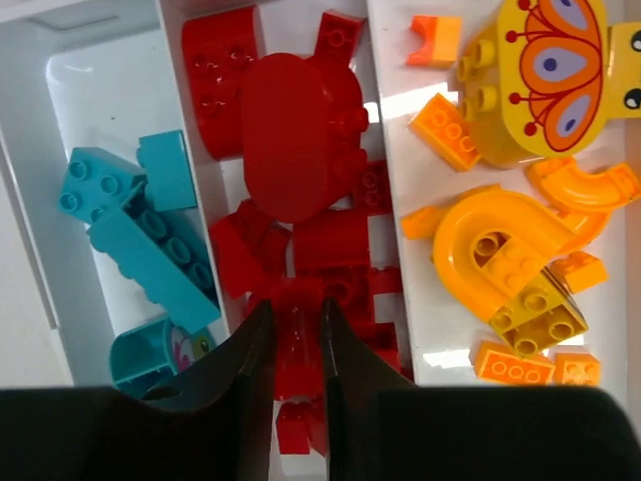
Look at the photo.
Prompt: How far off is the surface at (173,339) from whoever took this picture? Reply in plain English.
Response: Maybe 19 cm.

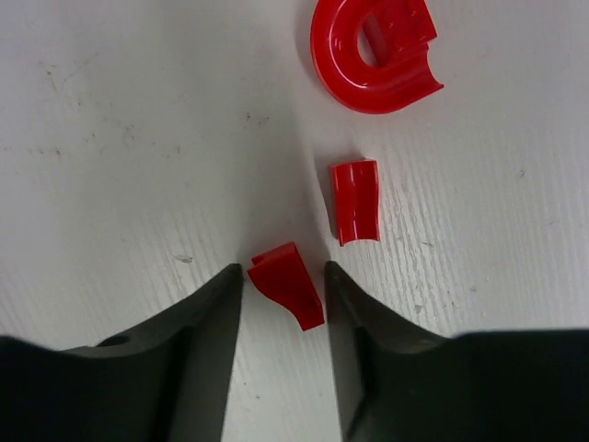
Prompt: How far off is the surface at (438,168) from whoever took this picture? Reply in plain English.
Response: Maybe 14 cm.

